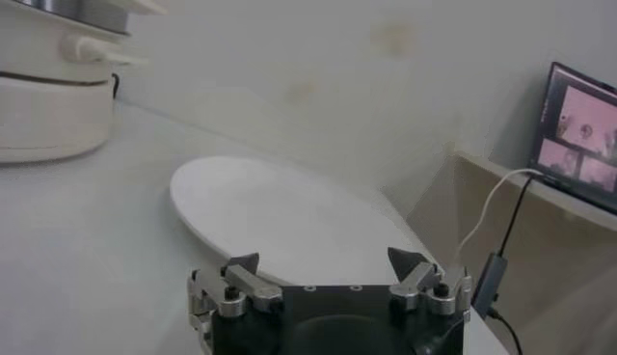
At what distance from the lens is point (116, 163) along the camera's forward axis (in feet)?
1.299

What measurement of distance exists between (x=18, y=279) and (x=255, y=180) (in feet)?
0.993

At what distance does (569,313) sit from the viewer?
0.893 meters

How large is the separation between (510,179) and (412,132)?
23.0 centimetres

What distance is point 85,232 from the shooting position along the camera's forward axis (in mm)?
263

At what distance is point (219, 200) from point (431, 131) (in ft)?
1.778

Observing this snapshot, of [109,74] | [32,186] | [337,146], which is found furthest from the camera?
[337,146]

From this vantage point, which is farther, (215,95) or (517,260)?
(517,260)

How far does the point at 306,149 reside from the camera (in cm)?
72.0

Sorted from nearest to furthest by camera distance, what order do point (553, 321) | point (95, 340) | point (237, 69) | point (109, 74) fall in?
point (95, 340), point (109, 74), point (237, 69), point (553, 321)

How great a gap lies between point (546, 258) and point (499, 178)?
391 millimetres

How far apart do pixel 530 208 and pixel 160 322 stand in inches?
33.02

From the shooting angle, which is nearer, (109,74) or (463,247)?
(109,74)

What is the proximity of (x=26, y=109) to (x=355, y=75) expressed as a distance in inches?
21.69

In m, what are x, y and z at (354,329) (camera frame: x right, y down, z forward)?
(0.018, 0.060, 0.130)

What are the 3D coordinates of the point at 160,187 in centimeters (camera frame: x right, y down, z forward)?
(-18.2, 0.5, 38.2)

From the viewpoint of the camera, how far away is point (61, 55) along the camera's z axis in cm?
29.4

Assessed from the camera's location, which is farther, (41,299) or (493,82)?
(493,82)

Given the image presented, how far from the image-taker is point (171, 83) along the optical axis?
0.652 metres

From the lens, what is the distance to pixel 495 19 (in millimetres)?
668

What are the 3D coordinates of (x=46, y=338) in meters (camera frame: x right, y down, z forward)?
(-0.147, 0.086, 0.175)

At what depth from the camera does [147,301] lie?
221 millimetres

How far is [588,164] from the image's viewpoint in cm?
71.3
